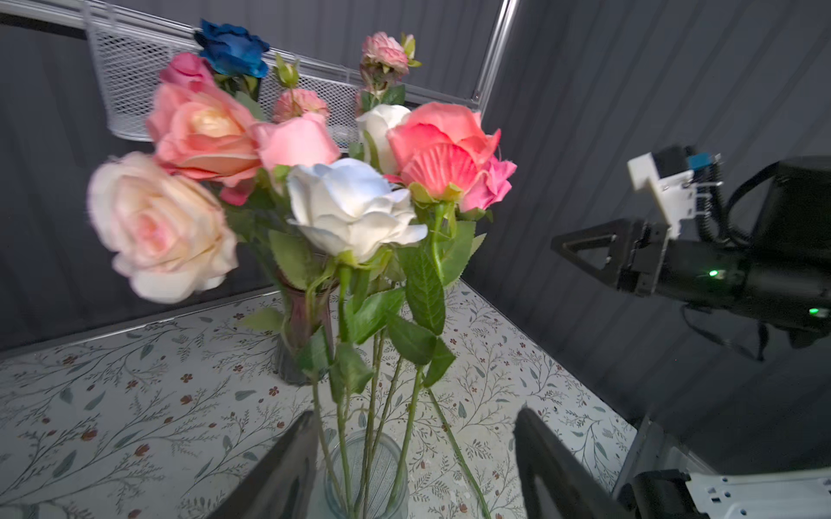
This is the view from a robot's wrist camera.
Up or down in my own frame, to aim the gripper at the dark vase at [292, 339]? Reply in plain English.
In gripper coordinates, pointing straight at the dark vase at [292, 339] requires the gripper to move down.
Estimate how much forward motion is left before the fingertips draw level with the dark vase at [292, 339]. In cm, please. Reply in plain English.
The along-axis distance from the fingertips to the dark vase at [292, 339] works out to 10.3 cm.
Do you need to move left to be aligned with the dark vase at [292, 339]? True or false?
True.
